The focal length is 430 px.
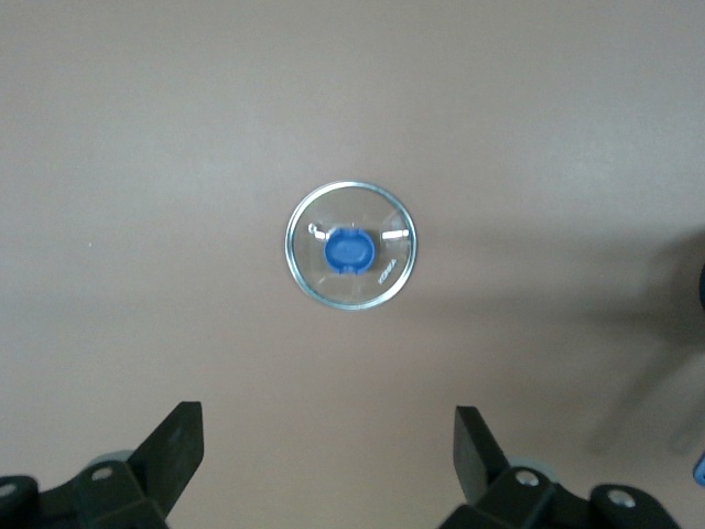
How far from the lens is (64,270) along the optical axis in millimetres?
595

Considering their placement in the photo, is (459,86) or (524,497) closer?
(524,497)

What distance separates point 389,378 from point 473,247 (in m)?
0.215

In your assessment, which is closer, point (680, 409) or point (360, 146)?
point (360, 146)

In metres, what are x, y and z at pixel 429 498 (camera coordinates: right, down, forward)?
(0.108, 0.339, 0.627)

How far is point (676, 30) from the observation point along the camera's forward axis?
1.686 feet

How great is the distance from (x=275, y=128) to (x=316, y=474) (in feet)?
1.621

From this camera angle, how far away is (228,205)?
1.871 ft

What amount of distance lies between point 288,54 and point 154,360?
458 millimetres

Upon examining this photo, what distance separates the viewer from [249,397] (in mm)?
614

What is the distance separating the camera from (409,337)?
1.933 feet

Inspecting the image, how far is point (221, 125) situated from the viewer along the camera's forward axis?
553mm

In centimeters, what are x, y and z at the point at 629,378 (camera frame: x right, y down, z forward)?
(37.8, 15.1, 58.5)

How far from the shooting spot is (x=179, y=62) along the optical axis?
54.3cm

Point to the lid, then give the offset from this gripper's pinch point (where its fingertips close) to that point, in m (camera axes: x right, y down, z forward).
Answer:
[353,246], offset (0.007, -0.090, 0.358)

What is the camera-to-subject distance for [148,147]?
56.2 centimetres

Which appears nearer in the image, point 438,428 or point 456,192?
point 456,192

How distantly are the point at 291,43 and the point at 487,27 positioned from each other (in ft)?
0.801
